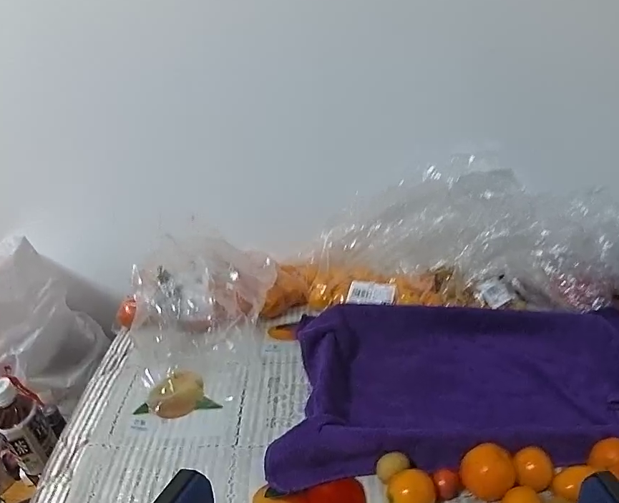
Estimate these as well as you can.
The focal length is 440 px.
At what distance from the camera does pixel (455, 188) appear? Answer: Estimated at 0.576 m.
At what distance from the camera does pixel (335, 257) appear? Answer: Estimated at 0.567 m.
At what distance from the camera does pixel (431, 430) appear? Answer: Estimated at 0.292 m.
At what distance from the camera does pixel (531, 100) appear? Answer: Estimated at 0.546 m.
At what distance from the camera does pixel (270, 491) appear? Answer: Estimated at 0.288 m.
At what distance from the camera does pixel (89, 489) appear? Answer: Estimated at 0.293 m.
